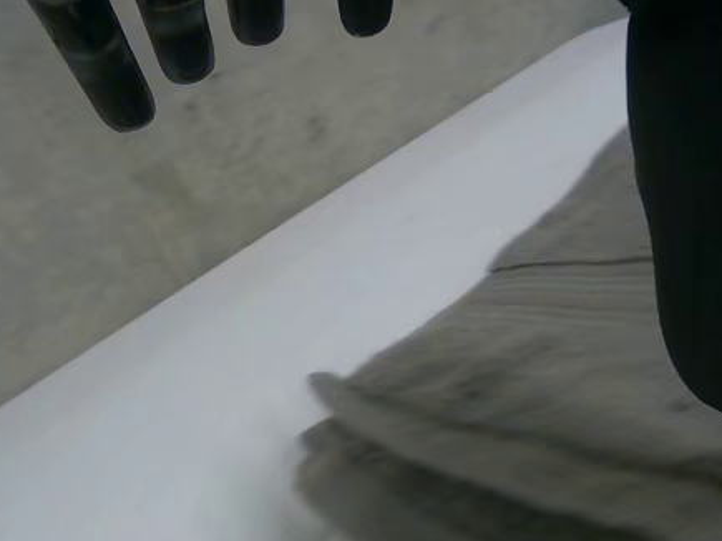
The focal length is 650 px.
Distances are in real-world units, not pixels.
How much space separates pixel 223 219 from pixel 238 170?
0.055 metres

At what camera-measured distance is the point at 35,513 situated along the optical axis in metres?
0.373

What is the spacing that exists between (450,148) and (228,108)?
233mm

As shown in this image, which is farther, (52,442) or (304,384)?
(52,442)

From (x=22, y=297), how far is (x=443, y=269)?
41.7 cm

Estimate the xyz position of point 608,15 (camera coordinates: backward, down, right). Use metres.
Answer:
(-0.922, -0.365, 0.354)

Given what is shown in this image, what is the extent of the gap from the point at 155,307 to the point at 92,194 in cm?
12.2

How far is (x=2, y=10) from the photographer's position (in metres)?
0.582

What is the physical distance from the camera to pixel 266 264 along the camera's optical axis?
597 millimetres

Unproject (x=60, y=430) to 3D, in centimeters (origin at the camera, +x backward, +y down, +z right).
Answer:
(-47.1, 11.5, -21.5)

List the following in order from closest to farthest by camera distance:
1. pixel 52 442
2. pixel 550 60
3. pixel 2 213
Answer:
pixel 52 442 → pixel 2 213 → pixel 550 60

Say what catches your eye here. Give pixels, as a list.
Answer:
- cloth (636, 447)

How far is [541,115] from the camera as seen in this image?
616 millimetres

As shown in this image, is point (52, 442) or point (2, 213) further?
point (2, 213)

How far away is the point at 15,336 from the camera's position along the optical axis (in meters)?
0.606

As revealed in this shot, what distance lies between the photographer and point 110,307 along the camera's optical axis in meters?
0.642

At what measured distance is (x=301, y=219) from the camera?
69.0 centimetres

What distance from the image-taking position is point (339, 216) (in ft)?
2.034
